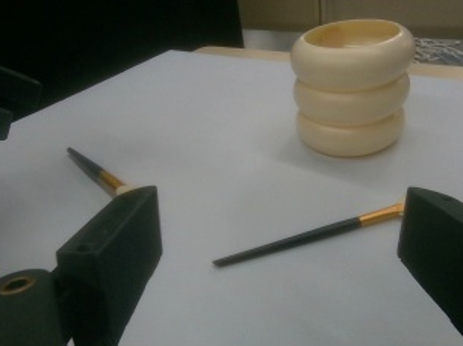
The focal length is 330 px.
As far as I can tell, the cream ribbed holder is 25 cm from the camera.
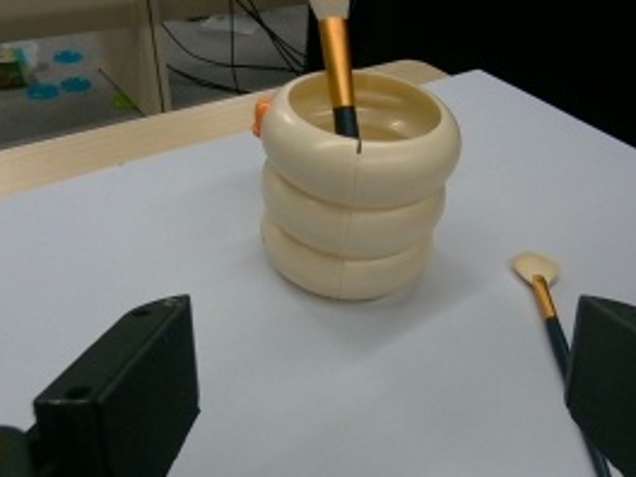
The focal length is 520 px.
As far as I can tell, the makeup brush at (340, 78) is 27 cm from the camera.
